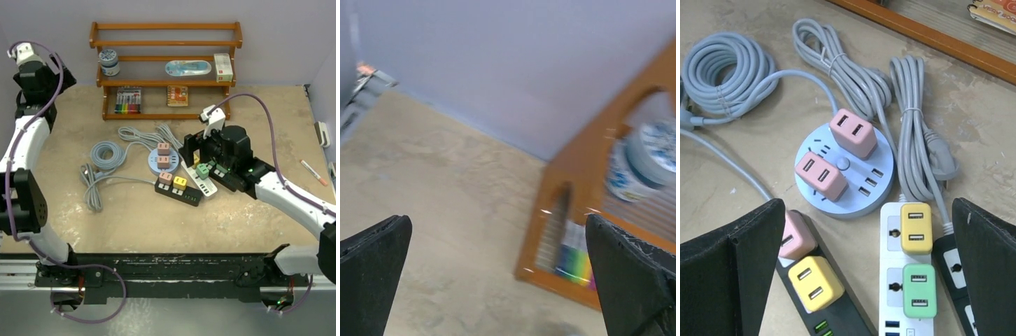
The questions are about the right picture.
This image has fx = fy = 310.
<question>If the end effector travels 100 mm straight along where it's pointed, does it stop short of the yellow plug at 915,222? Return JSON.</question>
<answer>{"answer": false}</answer>
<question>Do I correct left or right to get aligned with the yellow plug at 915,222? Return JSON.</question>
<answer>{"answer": "right"}</answer>
